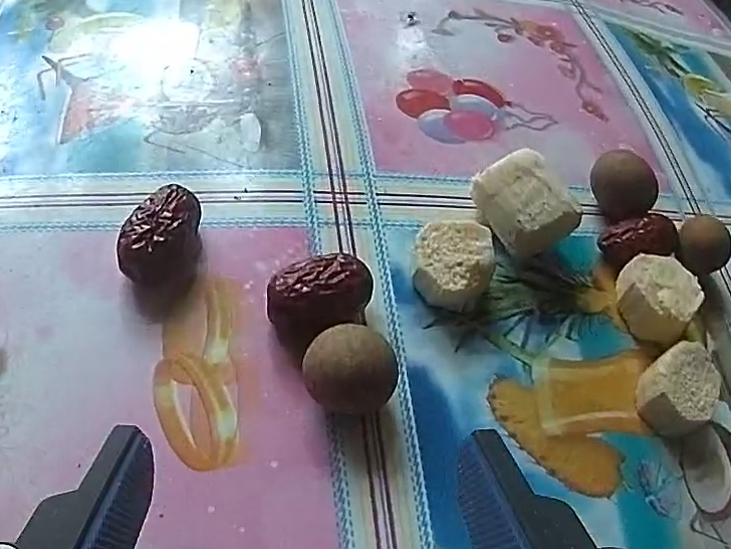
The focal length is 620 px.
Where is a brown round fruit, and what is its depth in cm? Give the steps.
Pixel: (351, 369)
Endpoints: (302, 369), (397, 369)
Apparent size = 397 − 302 = 95 px
Actual size ≈ 2.2 cm
Depth = focal length × actual size / apparent size = 620 × 2.2 / 95 = 14.4 cm
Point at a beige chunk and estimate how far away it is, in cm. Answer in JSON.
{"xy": [659, 293], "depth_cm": 16.8}
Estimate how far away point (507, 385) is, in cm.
16.4
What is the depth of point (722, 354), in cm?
17.8
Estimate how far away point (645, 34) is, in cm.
28.5
